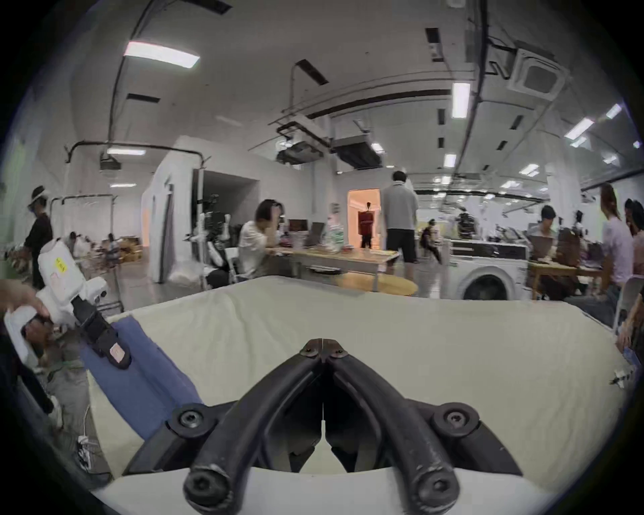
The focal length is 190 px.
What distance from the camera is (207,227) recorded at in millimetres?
2578

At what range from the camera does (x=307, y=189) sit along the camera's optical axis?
21.101 ft

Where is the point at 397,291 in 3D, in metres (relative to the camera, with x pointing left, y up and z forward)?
(-0.654, -0.290, 1.543)

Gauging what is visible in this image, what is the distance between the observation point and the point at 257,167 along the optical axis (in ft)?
15.36

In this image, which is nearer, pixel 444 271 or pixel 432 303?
pixel 432 303

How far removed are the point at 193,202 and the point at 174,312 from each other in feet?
12.31

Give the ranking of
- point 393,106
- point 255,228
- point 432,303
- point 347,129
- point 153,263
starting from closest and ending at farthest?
point 432,303 < point 255,228 < point 153,263 < point 393,106 < point 347,129

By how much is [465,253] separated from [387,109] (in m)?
6.28

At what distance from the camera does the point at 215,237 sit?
108.38 inches

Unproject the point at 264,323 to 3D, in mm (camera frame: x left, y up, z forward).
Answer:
(189, -216, 586)

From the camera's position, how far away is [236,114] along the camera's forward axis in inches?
152.35

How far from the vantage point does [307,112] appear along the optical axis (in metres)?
4.30

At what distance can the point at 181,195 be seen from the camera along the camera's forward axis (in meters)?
2.99

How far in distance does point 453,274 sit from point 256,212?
5.170 ft

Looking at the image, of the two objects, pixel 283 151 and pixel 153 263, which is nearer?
pixel 153 263

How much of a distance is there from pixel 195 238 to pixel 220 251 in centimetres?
64.9

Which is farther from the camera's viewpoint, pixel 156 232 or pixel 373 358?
pixel 156 232

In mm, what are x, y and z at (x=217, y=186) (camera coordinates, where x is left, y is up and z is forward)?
(2952, 2015, 4643)

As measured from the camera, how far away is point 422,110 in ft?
14.82

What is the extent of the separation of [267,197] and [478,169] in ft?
26.65

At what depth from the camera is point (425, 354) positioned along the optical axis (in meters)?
0.40

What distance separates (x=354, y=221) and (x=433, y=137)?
4.65m

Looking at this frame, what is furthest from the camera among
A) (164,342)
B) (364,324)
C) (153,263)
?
(153,263)
